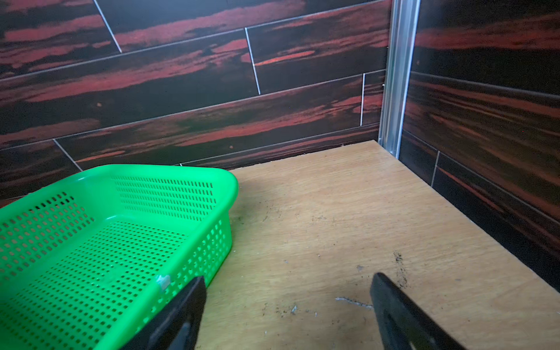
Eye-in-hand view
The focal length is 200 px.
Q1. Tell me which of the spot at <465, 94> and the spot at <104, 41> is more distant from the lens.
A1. The spot at <104, 41>.

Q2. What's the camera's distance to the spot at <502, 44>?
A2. Roughly 23.1 centimeters.

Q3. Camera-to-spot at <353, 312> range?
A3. Roughly 19.6 centimeters.

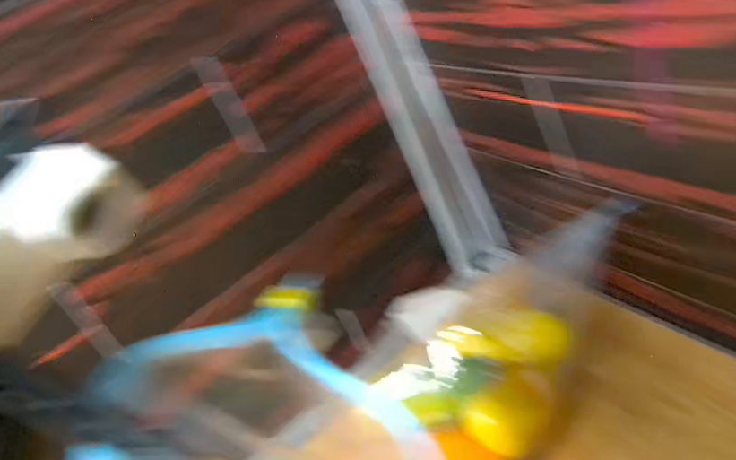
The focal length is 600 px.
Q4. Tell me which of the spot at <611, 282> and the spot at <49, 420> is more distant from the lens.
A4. The spot at <611, 282>.

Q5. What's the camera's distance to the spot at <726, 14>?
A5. Roughly 33.9 centimeters.

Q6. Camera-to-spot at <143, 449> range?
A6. Roughly 20.5 centimeters.

